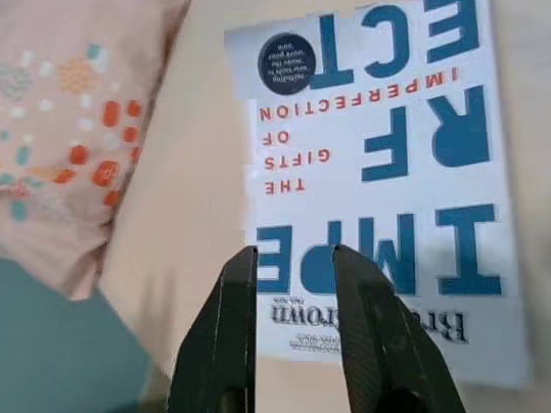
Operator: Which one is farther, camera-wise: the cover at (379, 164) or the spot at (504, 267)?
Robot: The cover at (379, 164)
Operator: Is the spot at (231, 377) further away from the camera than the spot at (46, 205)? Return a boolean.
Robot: False
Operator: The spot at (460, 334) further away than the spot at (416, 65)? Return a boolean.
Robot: False
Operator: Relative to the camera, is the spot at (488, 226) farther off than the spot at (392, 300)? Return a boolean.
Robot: True
